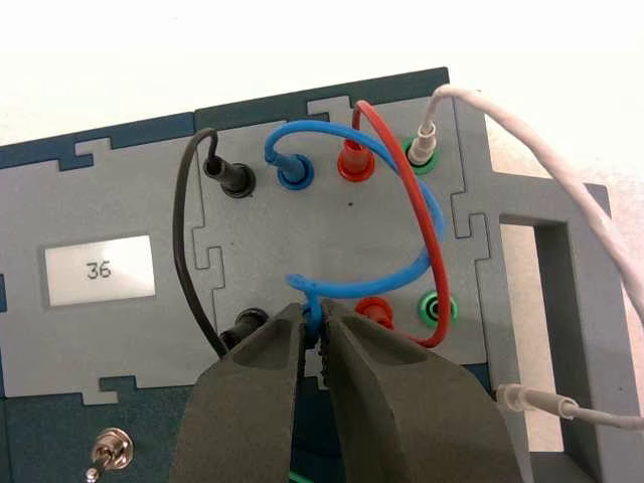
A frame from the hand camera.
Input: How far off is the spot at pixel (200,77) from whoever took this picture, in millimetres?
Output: 202
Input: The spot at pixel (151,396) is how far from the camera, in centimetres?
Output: 16.9
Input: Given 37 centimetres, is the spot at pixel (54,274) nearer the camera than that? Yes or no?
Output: Yes
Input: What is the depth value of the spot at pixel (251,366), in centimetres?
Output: 8.5
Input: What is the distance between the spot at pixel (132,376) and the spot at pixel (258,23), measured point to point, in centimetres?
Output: 17.1
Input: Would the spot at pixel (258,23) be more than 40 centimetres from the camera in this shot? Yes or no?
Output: No
